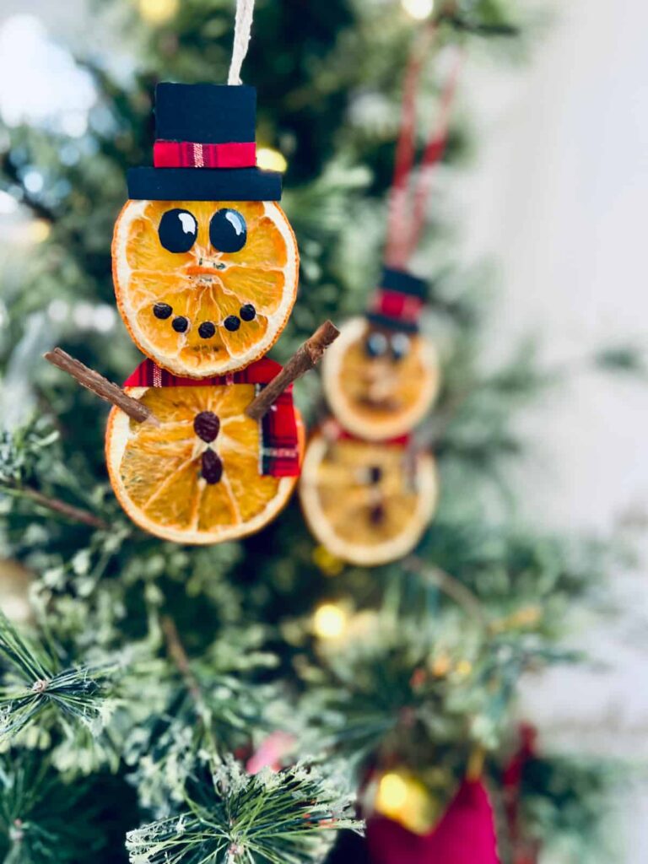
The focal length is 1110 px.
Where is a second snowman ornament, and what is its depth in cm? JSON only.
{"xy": [203, 326], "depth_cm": 37.6}
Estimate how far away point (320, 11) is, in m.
0.523
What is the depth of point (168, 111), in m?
0.368
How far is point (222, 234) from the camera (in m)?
0.372
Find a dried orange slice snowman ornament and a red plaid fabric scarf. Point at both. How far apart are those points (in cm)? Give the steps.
Dried orange slice snowman ornament: pixel (382, 381), depth: about 51.6 cm
Red plaid fabric scarf: pixel (271, 424), depth: about 39.3 cm
Difference across the image: about 5.0 cm
Depth difference = 51.6 - 39.3 = 12.3 cm
Straight-line distance = sqrt(difference across the image^2 + depth difference^2) = sqrt(5.0^2 + 12.3^2) = 13.3 cm
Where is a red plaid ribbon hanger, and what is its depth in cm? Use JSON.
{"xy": [406, 153], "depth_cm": 52.7}
